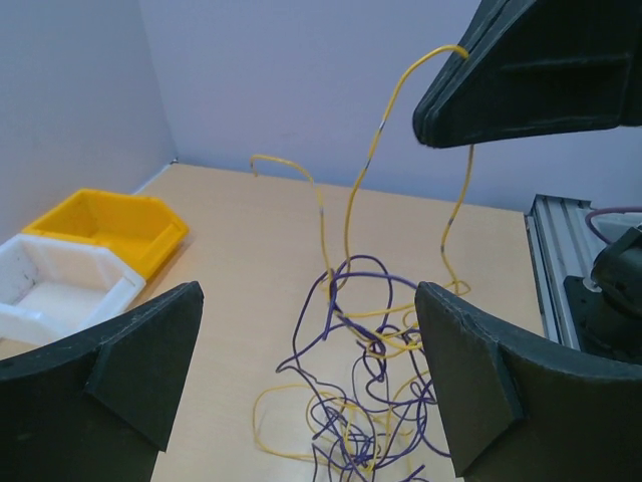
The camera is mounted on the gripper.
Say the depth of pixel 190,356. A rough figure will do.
The camera is 5 inches from pixel 190,356.
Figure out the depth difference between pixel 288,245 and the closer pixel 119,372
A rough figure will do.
Depth difference is 21 inches.
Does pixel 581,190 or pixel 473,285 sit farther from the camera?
The more distant is pixel 581,190.
